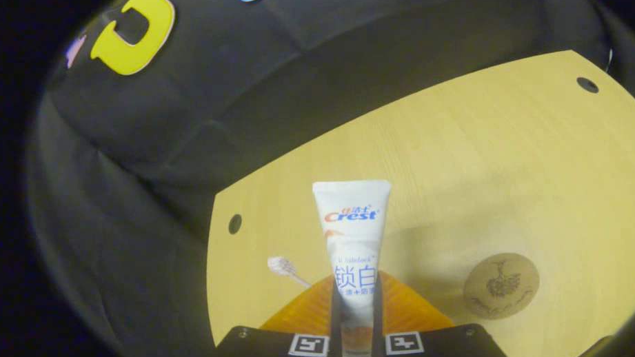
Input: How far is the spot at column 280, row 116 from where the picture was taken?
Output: About 49.1cm.
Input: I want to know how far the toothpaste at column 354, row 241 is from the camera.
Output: About 12.1cm.
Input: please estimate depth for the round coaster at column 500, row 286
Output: About 15.1cm.
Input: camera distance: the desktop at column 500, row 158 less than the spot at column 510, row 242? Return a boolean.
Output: False
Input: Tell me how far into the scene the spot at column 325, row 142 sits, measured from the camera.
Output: About 47.3cm.
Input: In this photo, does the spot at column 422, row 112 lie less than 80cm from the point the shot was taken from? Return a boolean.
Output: True
